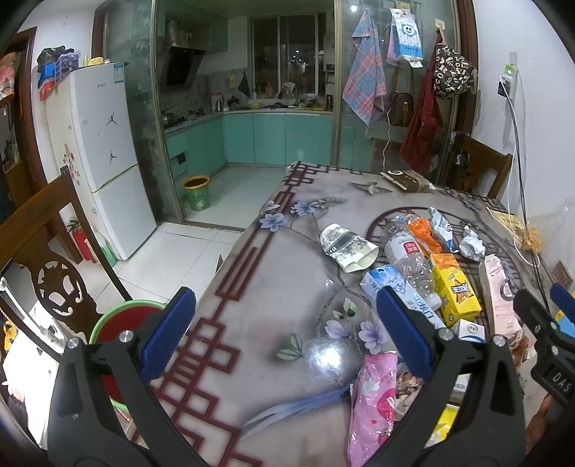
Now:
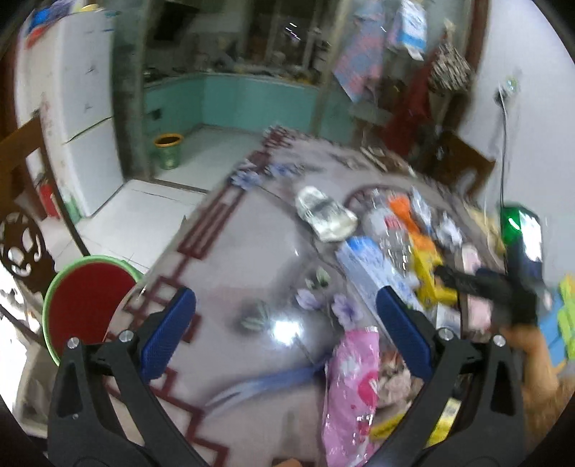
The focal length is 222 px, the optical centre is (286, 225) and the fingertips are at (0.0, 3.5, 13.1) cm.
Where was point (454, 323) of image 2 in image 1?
[478, 336]
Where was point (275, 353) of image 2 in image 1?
[306, 379]
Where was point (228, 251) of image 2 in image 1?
[261, 291]
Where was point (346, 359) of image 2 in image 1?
[366, 380]
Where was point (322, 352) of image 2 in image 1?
[350, 375]
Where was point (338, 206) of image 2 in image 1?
[359, 238]
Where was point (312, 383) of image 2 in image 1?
[340, 404]
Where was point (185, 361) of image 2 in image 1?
[225, 389]
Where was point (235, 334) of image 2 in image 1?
[270, 364]
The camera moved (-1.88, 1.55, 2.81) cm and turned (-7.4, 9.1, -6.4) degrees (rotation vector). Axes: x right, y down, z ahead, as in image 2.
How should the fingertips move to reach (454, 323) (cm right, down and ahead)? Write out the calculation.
In image 1: (478, 336)
Lens distortion: too large to triangulate
Depth by eye ≈ 21.2 cm
Right of the camera ≈ 22.8 cm
Down from the camera ≈ 13.2 cm
Offset = (right, down, depth) - fingertips = (22.8, 13.2, 21.2) - (0.0, 3.5, 13.1) = (22.8, 9.7, 8.1) cm
Would closing now pinch that exact spot? no
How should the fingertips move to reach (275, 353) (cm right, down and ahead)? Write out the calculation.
In image 1: (306, 379)
Lens distortion: too large to triangulate
Depth by eye ≈ 20.4 cm
Right of the camera ≈ -1.2 cm
Down from the camera ≈ 13.4 cm
Offset = (right, down, depth) - fingertips = (-1.2, 13.4, 20.4) - (0.0, 3.5, 13.1) = (-1.2, 9.9, 7.3) cm
Would closing now pinch that exact spot? no
